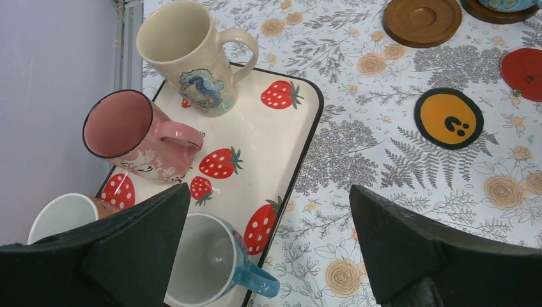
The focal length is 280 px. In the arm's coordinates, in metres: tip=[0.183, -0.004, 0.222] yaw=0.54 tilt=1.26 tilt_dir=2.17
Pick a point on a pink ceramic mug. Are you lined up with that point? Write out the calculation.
Pink ceramic mug: pixel (149, 144)
Where the gripper would land if lowered vertically: (300, 234)
Error right in the picture ≈ -0.154 m
Error up in the picture ≈ 0.086 m
Picture right, in the arm's axes = (cos(yaw), sin(yaw)) = (cos(0.54), sin(0.54)) = (0.858, 0.514)
Picture up, in the arm's axes = (-sin(yaw), cos(yaw)) = (-0.514, 0.858)
Move = error right × picture right + error up × picture up = -0.154 × (0.858, 0.514) + 0.086 × (-0.514, 0.858) = (-0.176, -0.005) m
New position = tip + move = (0.183, -0.004) + (-0.176, -0.005) = (0.007, -0.009) m
Length of the move = √((-0.176)² + (-0.005)²) = 0.176 m
Lined up (within 0.02 m)? 0.176 ≥ 0.02, so no
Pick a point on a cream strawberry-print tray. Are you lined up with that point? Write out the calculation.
Cream strawberry-print tray: pixel (240, 178)
Where the gripper would land if lowered vertically: (300, 234)
Error right in the picture ≈ -0.082 m
Error up in the picture ≈ 0.076 m
Picture right, in the arm's axes = (cos(yaw), sin(yaw)) = (cos(0.54), sin(0.54)) = (0.858, 0.514)
Picture up, in the arm's axes = (-sin(yaw), cos(yaw)) = (-0.514, 0.858)
Move = error right × picture right + error up × picture up = -0.082 × (0.858, 0.514) + 0.076 × (-0.514, 0.858) = (-0.109, 0.023) m
New position = tip + move = (0.183, -0.004) + (-0.109, 0.023) = (0.074, 0.019) m
Length of the move = √((-0.109)² + 0.023²) = 0.111 m
Lined up (within 0.02 m)? 0.111 ≥ 0.02, so no
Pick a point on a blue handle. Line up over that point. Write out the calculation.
Blue handle: pixel (256, 279)
Where the gripper would land if lowered vertically: (300, 234)
Error right in the picture ≈ -0.034 m
Error up in the picture ≈ -0.049 m
Picture right, in the arm's axes = (cos(yaw), sin(yaw)) = (cos(0.54), sin(0.54)) = (0.858, 0.514)
Picture up, in the arm's axes = (-sin(yaw), cos(yaw)) = (-0.514, 0.858)
Move = error right × picture right + error up × picture up = -0.034 × (0.858, 0.514) + (-0.049) × (-0.514, 0.858) = (-0.004, -0.060) m
New position = tip + move = (0.183, -0.004) + (-0.004, -0.060) = (0.179, -0.064) m
Length of the move = √((-0.004)² + (-0.060)²) = 0.060 m
Lined up already (within 0.02 m)? 0.060 ≥ 0.02, so no
